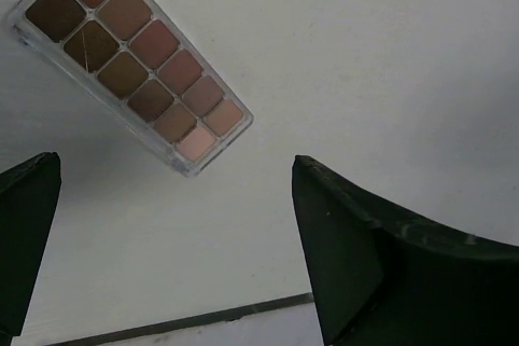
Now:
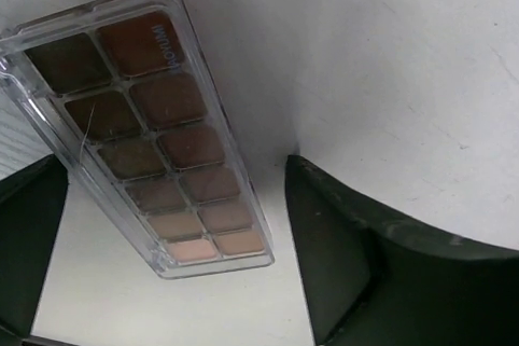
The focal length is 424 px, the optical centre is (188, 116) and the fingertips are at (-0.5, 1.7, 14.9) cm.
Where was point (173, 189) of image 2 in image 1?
[160, 89]
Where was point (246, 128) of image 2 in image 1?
[181, 15]
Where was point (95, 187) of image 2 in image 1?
[111, 109]
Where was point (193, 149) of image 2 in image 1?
[156, 45]
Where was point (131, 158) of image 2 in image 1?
[122, 74]
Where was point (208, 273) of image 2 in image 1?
[215, 156]
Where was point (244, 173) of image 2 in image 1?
[198, 51]
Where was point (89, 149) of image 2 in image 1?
[92, 79]
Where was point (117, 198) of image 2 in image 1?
[127, 116]
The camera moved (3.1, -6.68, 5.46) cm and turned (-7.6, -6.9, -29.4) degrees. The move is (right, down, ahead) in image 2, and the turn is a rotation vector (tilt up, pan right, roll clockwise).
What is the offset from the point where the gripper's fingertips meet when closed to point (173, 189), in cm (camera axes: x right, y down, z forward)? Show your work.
In image 1: (160, 89)
Lens distortion: small
Corrected for the turn = (160, 89) rotated by (7.6, 6.9, 29.4) degrees = (240, 36)
Shift in y = 36 - 189 = -153 px
Pixels from centre = 36 - 116 = -80 px
Depth = (focal length * move down - pixels from centre * move ahead) / shift = (424 * (-6.68) - (-80) * 5.46) / (-153) = (-2832.32 - (-436.8)) / (-153) = -2395.52 / (-153) = 15.7 cm
Right of the camera = (x - centre x) * depth / focal length = (173 - 188) * 15.7 / 424 = -0.6 cm
Down from the camera = (y - centre y) * depth / focal length = (189 - 116) * 15.7 / 424 = 2.7 cm
Offset = (right, down, depth) - fingertips = (-0.6, 2.7, 15.7) - (-0.5, 1.7, 14.9) = (-0.1, 1.0, 0.8) cm
Between the fingers? maybe
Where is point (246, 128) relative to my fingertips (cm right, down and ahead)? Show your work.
In image 1: (181, 15)
Lens distortion: small
Corrected for the turn = (181, 15) rotated by (7.6, 6.9, 29.4) degrees = (299, -23)
Shift in y = -23 - 128 = -151 px
Pixels from centre = -23 - 116 = -139 px
Depth = (focal length * move down - pixels from centre * move ahead) / shift = (424 * (-6.68) - (-139) * 5.46) / (-151) = (-2832.32 - (-758.94)) / (-151) = -2073.38 / (-151) = 13.7 cm
Right of the camera = (x - centre x) * depth / focal length = (246 - 188) * 13.7 / 424 = 1.9 cm
Down from the camera = (y - centre y) * depth / focal length = (128 - 116) * 13.7 / 424 = 0.4 cm
Offset = (right, down, depth) - fingertips = (1.9, 0.4, 13.7) - (-0.5, 1.7, 14.9) = (2.4, -1.3, -1.2) cm
Between the fingers? maybe
